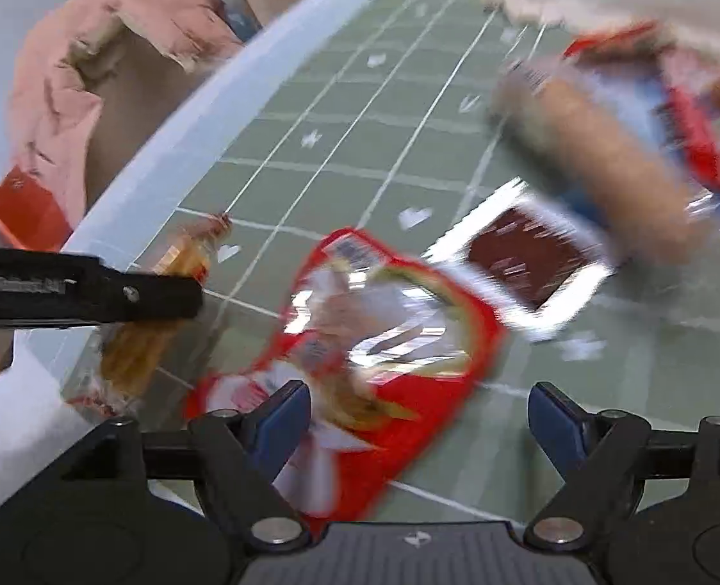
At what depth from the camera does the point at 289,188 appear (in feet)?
0.934

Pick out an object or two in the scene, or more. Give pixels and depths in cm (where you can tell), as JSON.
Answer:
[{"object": "red snack bag", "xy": [374, 350]}, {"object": "long tan biscuit roll", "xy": [597, 165], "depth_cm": 18.6}, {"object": "pink garment", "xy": [87, 50], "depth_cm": 70.1}, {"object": "packet", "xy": [159, 329], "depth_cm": 18.0}]

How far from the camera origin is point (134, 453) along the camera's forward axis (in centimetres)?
7.7

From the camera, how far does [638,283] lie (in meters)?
0.183

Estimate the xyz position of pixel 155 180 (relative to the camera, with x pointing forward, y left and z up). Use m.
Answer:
(0.344, 0.162, 0.085)

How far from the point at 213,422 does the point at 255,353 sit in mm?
130

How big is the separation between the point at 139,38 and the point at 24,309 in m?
0.883

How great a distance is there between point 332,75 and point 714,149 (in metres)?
0.281

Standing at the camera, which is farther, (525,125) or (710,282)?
(525,125)

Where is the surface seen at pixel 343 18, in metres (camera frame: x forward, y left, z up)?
(0.421, 0.023, 0.271)

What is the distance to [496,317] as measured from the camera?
0.193 metres

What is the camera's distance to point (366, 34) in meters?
0.382

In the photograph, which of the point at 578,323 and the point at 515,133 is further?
the point at 515,133

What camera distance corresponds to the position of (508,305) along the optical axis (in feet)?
0.652

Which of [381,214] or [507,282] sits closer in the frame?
[507,282]

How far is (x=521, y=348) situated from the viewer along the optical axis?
186 mm

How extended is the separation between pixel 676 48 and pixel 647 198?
15.3 centimetres

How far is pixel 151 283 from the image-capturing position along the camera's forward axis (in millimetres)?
163
